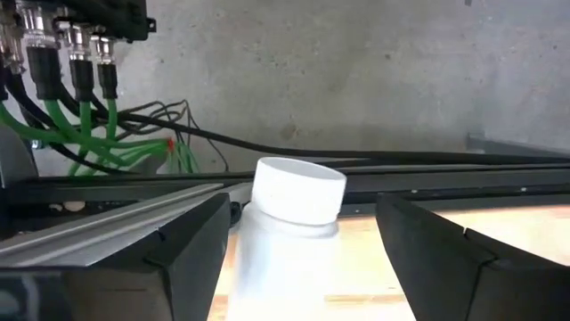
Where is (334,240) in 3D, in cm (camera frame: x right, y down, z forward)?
(2.1, 3.3, 11.9)

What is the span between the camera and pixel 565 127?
3.776ft

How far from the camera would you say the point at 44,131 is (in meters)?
0.18

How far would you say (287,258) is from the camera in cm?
11.4

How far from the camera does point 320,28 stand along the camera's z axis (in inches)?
38.26

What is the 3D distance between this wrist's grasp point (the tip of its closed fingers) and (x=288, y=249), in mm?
19

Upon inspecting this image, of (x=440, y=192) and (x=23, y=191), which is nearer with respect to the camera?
(x=23, y=191)

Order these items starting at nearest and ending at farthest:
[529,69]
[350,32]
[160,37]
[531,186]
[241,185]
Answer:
1. [241,185]
2. [531,186]
3. [160,37]
4. [350,32]
5. [529,69]

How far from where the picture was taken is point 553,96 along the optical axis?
1.12 metres

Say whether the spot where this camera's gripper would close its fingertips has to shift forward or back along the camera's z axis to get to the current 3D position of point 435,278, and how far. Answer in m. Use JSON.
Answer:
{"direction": "back", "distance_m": 0.036}

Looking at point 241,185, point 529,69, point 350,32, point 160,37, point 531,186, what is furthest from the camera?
point 529,69

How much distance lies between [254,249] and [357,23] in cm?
103.6

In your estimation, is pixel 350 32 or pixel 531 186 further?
pixel 350 32

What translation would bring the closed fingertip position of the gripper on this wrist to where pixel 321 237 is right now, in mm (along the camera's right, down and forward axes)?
(5, 12, 6)

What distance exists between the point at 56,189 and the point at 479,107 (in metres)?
1.30

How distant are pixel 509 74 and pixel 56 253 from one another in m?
1.40

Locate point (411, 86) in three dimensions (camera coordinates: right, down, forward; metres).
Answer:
(0.463, -0.263, 1.047)

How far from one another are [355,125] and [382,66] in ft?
0.74

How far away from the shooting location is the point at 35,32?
166 millimetres

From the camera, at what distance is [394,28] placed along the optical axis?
1002mm

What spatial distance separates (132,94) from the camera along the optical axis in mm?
933

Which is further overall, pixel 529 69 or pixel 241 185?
pixel 529 69

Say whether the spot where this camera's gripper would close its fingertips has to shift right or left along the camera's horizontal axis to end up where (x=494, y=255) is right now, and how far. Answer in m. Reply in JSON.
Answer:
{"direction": "right", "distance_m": 0.034}

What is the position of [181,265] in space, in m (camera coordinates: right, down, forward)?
(-0.023, 0.024, 0.066)

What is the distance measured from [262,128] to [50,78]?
83.4cm

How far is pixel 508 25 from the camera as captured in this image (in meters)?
1.04

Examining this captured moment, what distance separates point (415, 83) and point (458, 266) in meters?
1.12
